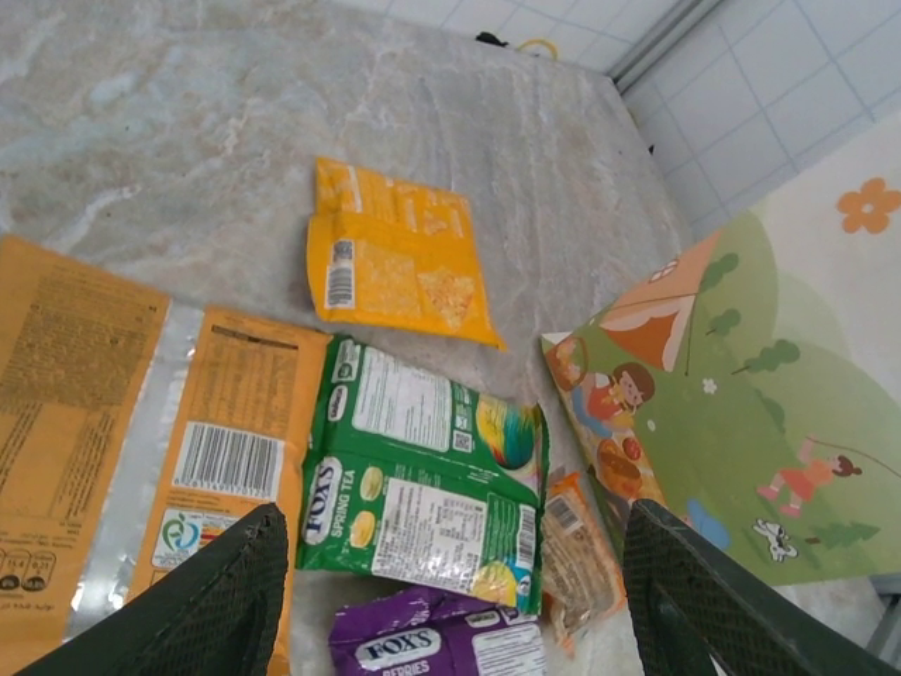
Question: To put the red-yellow packet @ column 583, row 578 on the opposite side of the green packet @ column 427, row 471 in the camera's view, should it be moved left or right?
Answer: left

Question: A robot computes the horizontal offset from the green packet @ column 427, row 471 to the red-yellow packet @ column 583, row 578 in image pixels, with x increasing rightward. Is that offset negative or positive?
Answer: positive

Question: Moving your eyes downward from the top of the picture, which do you hit first: the red-yellow packet @ column 583, row 578 or the green packet @ column 427, row 471?
Answer: the green packet

